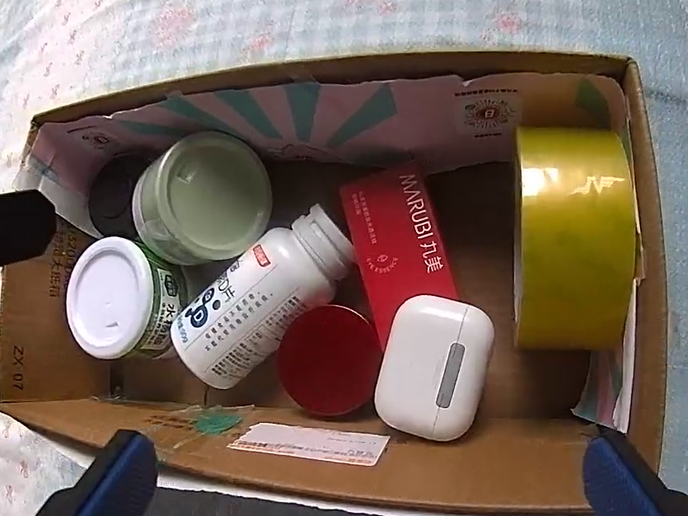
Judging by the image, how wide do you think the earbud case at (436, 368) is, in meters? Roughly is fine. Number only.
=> 0.04
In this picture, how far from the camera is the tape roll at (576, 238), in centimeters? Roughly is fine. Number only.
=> 16
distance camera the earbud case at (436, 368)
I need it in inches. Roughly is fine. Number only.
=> 8
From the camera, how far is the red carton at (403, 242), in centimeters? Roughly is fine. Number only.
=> 23
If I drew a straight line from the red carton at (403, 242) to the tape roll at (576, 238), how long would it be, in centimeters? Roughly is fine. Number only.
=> 9
